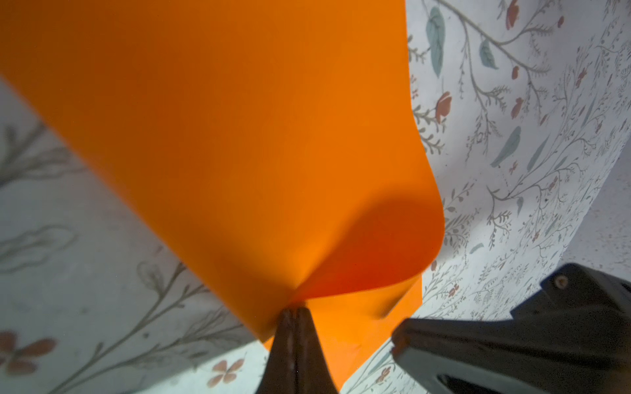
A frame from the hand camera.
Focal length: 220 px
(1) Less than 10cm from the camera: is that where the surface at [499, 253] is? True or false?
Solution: false
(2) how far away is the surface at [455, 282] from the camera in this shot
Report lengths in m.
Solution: 0.186m
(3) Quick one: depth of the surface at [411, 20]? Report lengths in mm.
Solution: 77mm
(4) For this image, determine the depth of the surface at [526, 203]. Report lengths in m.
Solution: 0.207m
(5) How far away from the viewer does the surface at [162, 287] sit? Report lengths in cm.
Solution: 6.6cm
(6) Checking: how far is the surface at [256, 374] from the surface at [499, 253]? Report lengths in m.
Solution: 0.251m
